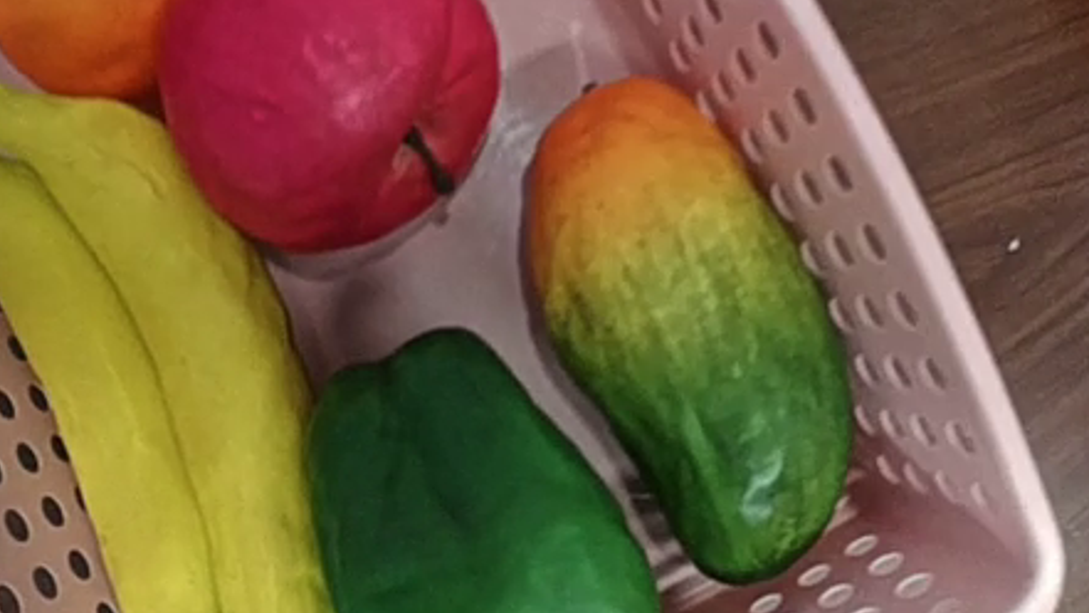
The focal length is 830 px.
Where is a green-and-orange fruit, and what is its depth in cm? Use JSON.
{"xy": [697, 334], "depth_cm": 16.9}
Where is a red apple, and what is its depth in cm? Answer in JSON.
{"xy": [327, 75], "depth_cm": 14.9}
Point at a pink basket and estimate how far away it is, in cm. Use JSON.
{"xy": [905, 213], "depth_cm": 14.1}
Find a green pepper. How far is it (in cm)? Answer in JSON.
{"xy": [472, 545], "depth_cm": 15.4}
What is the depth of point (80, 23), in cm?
16.0
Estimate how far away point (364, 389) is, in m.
0.17
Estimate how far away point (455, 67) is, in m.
0.17
